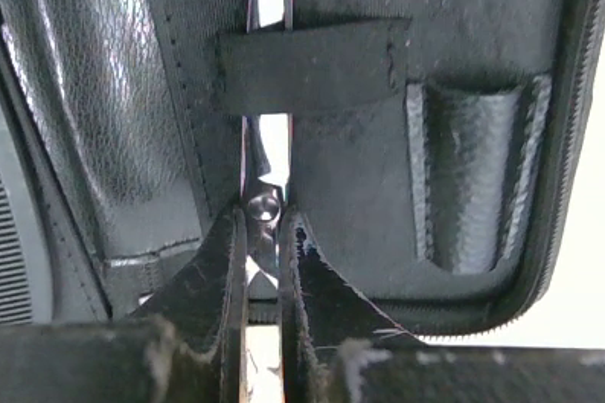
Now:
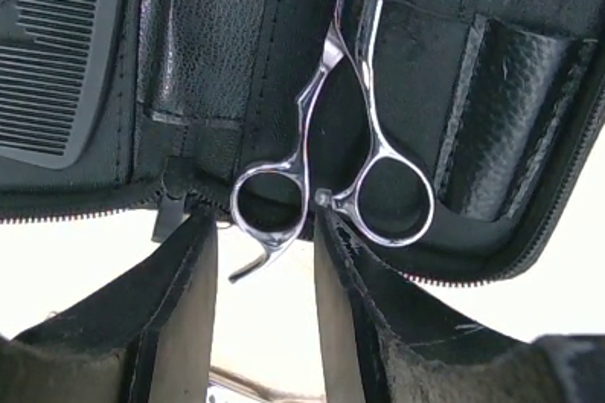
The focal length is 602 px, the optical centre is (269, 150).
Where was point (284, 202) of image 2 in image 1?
hidden
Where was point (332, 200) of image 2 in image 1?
hidden
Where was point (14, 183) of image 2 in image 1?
out of view
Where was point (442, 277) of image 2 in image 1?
[455, 323]
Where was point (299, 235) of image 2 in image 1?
hidden
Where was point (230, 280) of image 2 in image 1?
hidden
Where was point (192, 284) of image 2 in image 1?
on the gripper
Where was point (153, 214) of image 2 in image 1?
hidden
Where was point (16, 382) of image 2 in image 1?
on the gripper
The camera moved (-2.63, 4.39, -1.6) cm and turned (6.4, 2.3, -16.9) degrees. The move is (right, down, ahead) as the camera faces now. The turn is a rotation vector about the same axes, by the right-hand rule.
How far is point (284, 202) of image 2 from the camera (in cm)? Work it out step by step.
Match in image 1: hidden, so can't triangulate
Depth ≈ 18.5 cm
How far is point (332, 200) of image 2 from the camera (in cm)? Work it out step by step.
Match in image 1: hidden, so can't triangulate
Depth ≈ 18.1 cm
